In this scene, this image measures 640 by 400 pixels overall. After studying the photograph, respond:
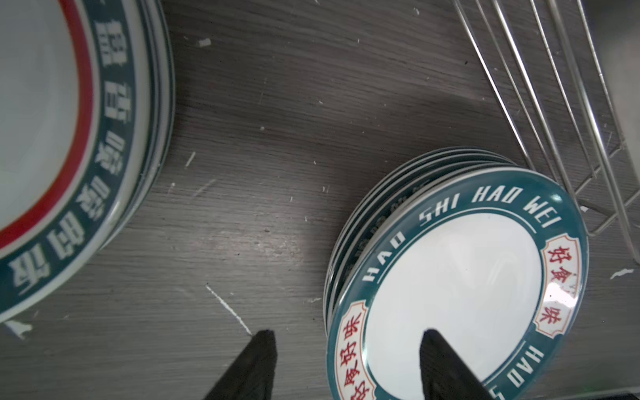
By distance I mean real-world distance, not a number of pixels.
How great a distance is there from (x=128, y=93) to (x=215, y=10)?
66 millimetres

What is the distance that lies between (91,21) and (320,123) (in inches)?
4.03

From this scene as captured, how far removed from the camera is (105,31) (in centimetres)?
9.9

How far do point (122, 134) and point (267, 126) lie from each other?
0.070m

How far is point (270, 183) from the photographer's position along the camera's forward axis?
16.7cm

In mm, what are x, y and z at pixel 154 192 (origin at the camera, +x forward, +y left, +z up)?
(157, 91, 4)

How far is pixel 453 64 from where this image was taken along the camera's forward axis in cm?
16.5

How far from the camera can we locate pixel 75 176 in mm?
114

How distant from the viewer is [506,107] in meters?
0.180

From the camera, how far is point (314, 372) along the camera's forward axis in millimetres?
214

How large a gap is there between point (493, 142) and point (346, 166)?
4.53 inches

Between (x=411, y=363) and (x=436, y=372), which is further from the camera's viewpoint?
(x=411, y=363)

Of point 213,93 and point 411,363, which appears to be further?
point 411,363

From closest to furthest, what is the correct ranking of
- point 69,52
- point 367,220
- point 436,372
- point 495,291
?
point 436,372 < point 69,52 < point 367,220 < point 495,291

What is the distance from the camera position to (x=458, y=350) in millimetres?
182

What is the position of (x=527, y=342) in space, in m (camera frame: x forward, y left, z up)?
(0.185, -0.155, -0.100)

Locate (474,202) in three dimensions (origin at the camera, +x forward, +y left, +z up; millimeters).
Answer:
(142, -87, -1)

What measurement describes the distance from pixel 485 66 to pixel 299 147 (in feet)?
0.445

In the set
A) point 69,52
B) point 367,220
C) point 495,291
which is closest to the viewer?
point 69,52

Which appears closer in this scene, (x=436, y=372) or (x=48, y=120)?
(x=436, y=372)

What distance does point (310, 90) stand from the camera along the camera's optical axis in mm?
155

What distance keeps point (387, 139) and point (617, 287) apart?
32.2cm

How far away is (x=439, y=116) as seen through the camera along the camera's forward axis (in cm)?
17.3
